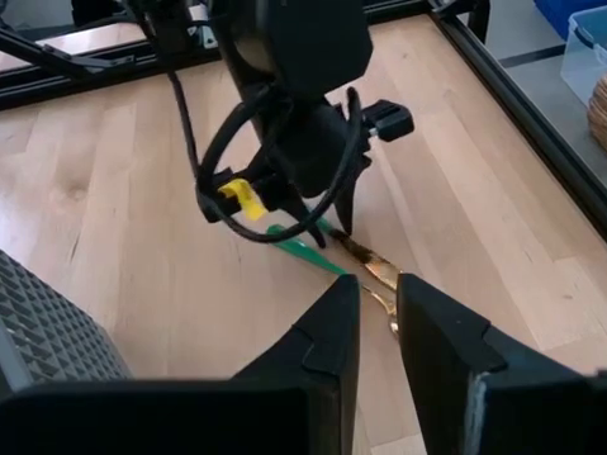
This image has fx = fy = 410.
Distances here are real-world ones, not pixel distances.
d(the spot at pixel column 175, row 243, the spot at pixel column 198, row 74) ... 29.1 centimetres
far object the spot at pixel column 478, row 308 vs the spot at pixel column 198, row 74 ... the spot at pixel column 198, row 74
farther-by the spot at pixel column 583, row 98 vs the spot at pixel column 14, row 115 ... 97.7 centimetres
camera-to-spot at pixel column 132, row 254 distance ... 41.7 centimetres
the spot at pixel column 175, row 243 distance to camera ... 41.6 centimetres
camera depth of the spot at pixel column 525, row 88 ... 168.3 centimetres
